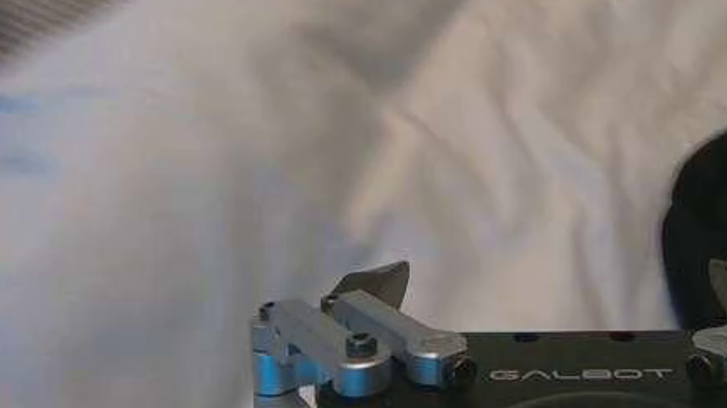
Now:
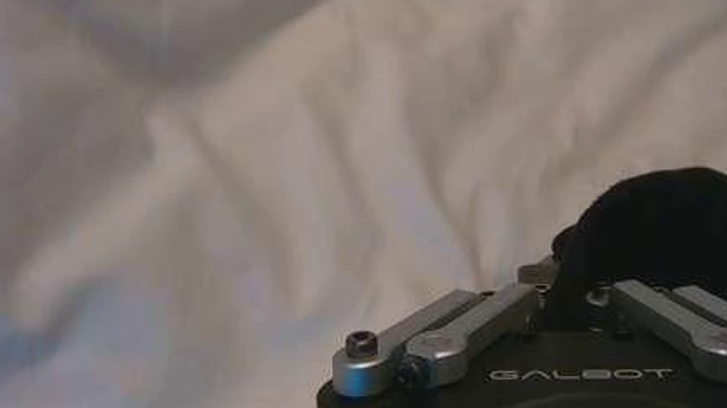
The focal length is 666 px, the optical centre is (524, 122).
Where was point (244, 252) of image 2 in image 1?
[463, 191]
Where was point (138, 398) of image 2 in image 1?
[426, 284]
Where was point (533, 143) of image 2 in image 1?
[642, 94]
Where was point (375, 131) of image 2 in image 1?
[525, 99]
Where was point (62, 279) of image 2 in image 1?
[369, 214]
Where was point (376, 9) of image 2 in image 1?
[502, 6]
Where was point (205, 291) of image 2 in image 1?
[446, 217]
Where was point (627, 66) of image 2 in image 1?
[707, 20]
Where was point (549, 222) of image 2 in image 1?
[666, 151]
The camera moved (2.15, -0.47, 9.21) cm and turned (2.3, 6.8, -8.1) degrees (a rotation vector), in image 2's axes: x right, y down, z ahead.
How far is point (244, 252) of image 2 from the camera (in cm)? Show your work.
In image 1: (463, 191)
Lens distortion: small
Without the rotation = (463, 191) rotated by (-2.3, -6.8, 8.1) degrees = (370, 204)
Shift in x = 370 − 244 = 126 px
Pixels from centre = 370 − 524 = -154 px
Depth = (focal length × move right − pixels from centre × move ahead) ÷ shift = (666 × 2.15 − (-154) × 9.21) ÷ 126 = (1431.9 − (-1418.34)) ÷ 126 = 2850.24 ÷ 126 = 22.6 cm
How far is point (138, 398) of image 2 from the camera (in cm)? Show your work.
In image 1: (426, 284)
Lens distortion: small
Without the rotation = (426, 284) rotated by (-2.3, -6.8, 8.1) degrees = (317, 296)
Shift in x = 317 − 138 = 179 px
Pixels from centre = 317 − 524 = -207 px
Depth = (focal length × move right − pixels from centre × move ahead) ÷ shift = (666 × 2.15 − (-207) × 9.21) ÷ 179 = (1431.9 − (-1906.47)) ÷ 179 = 3338.37 ÷ 179 = 18.7 cm
